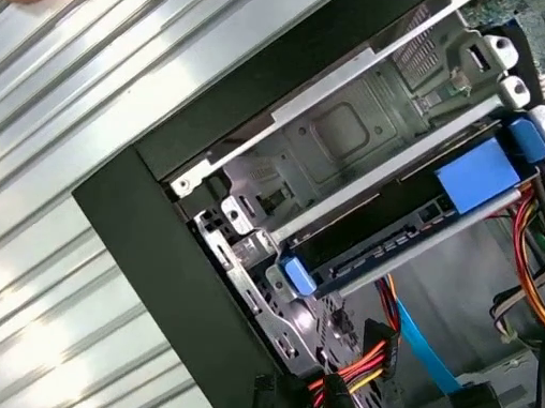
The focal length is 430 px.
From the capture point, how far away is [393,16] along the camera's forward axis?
149mm

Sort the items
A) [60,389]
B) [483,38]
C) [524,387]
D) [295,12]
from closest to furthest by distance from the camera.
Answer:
[483,38] < [524,387] < [295,12] < [60,389]

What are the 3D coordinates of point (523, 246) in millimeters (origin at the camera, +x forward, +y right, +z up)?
(235, 140, -24)

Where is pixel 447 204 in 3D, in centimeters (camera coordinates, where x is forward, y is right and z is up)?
(17.3, 7.2, 0.0)

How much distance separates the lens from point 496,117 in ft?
0.549

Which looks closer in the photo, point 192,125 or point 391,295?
point 192,125

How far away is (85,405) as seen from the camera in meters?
0.383

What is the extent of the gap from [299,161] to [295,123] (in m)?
0.029

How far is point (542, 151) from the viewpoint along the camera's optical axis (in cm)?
15.6

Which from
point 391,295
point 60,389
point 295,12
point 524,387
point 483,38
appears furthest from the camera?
point 60,389

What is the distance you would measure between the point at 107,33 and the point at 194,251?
0.831 ft

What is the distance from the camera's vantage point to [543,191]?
23.3 cm

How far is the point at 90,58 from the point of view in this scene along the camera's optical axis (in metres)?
0.346

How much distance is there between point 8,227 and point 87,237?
0.076m

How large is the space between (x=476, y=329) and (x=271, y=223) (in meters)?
0.220

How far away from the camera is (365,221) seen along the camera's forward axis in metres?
0.179

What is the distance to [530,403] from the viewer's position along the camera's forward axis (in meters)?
0.266

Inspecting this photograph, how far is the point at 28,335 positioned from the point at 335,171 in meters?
0.314

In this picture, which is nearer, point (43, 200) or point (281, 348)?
point (281, 348)

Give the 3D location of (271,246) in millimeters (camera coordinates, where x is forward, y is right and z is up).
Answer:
(187, 0, -19)

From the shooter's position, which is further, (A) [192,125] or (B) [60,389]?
(B) [60,389]

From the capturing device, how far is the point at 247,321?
0.172 meters

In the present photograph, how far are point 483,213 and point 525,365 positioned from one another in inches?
5.92
